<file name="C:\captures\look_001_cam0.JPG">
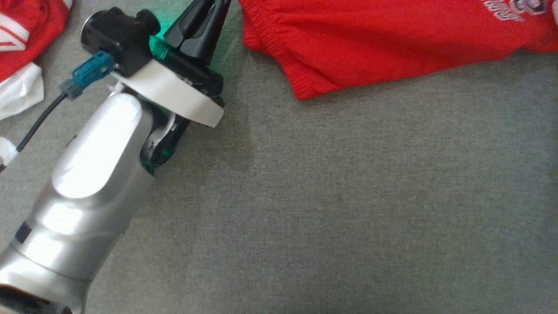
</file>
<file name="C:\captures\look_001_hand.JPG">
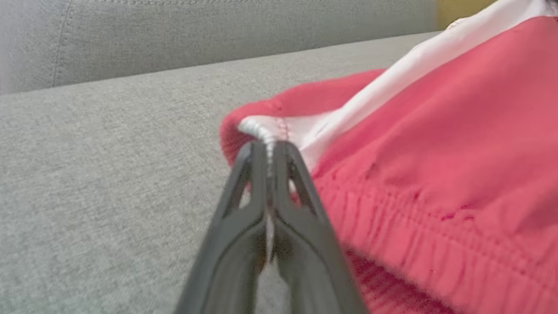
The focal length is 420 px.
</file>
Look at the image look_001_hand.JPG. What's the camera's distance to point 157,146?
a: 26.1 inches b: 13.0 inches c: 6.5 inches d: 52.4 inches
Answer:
c
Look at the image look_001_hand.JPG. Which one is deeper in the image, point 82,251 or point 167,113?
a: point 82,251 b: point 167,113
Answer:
b
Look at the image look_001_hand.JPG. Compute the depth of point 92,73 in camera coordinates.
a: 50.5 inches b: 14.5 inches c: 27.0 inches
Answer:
b
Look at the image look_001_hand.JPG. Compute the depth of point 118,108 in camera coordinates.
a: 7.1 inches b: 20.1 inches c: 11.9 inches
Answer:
a
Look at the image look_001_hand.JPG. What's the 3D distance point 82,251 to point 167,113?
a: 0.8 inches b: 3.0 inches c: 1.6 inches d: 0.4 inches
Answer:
b
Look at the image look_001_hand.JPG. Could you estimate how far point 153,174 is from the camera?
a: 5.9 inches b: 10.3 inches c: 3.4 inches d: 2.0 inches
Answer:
a
